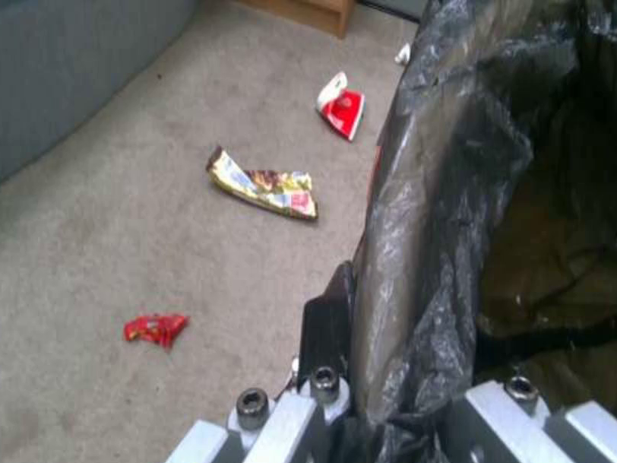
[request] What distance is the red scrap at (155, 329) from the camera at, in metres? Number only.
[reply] 0.472
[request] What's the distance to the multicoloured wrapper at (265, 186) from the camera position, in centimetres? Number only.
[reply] 65.2
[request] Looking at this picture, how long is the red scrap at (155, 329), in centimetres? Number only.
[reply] 6.9
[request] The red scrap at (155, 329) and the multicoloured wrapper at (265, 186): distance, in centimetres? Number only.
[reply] 27.0
